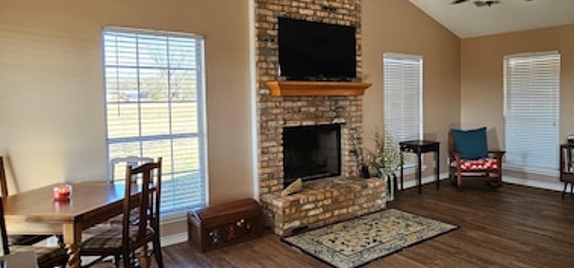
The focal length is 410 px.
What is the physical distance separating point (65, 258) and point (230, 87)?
7.10ft

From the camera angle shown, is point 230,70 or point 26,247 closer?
point 26,247

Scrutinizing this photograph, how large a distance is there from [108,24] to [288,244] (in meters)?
2.55

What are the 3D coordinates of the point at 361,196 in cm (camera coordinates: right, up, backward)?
(89, -73, -483)

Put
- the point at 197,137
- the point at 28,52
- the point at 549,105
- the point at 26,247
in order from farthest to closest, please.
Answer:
the point at 549,105
the point at 197,137
the point at 28,52
the point at 26,247

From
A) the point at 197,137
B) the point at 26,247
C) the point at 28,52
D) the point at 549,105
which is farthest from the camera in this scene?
the point at 549,105

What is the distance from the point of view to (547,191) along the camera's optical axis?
5.45 metres

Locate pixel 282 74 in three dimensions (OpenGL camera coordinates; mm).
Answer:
(-26, 659, -4623)

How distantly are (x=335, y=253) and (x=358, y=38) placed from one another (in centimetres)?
279

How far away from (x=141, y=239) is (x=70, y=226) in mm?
493

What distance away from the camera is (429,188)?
19.6ft

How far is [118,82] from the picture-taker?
13.1ft

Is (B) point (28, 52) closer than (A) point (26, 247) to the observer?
No

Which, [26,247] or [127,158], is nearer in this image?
[26,247]

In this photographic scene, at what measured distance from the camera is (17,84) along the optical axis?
11.9ft

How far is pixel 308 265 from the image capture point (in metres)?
3.59

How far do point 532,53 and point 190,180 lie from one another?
5.01 meters

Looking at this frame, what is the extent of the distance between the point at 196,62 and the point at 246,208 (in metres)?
1.54

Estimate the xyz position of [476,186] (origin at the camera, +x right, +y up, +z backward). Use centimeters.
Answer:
(287, -81, -591)

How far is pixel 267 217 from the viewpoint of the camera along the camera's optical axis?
4.55 metres

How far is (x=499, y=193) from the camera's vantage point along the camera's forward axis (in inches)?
218

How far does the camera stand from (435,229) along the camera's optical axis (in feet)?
13.7

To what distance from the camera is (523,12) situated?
517 centimetres
